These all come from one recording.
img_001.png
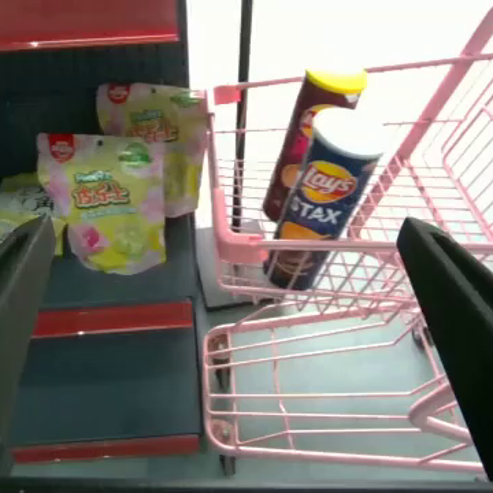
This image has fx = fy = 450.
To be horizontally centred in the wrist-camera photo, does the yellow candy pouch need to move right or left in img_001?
right

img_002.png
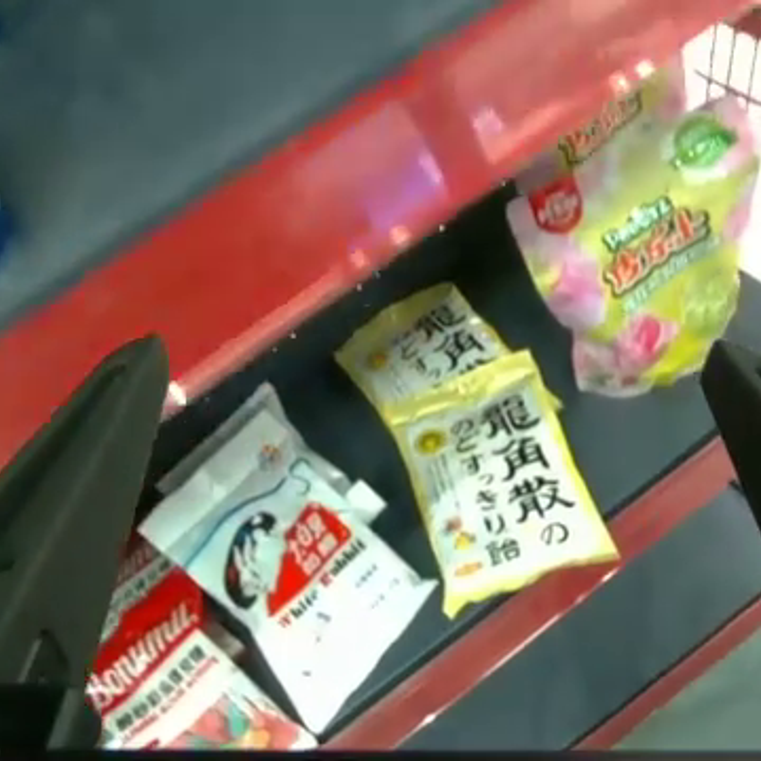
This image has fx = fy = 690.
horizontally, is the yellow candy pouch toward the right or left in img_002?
right

